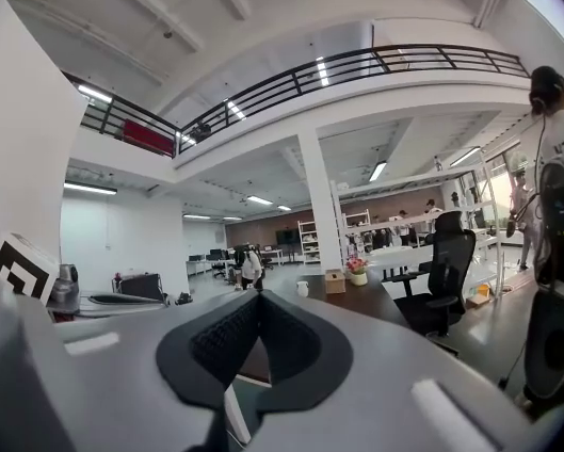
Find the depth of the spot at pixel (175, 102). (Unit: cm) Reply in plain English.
From where the picture was taken, the spot at pixel (175, 102) is about 278.5 cm away.

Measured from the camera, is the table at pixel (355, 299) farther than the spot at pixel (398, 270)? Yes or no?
No.

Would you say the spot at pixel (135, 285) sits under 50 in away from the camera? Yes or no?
No.

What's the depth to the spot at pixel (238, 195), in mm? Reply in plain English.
The spot at pixel (238, 195) sits 4138 mm from the camera.

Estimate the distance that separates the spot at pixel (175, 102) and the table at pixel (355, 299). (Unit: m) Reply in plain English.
The distance from the spot at pixel (175, 102) to the table at pixel (355, 299) is 4.943 m.

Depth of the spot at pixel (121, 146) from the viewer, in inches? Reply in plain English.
The spot at pixel (121, 146) is at a depth of 60.9 in.

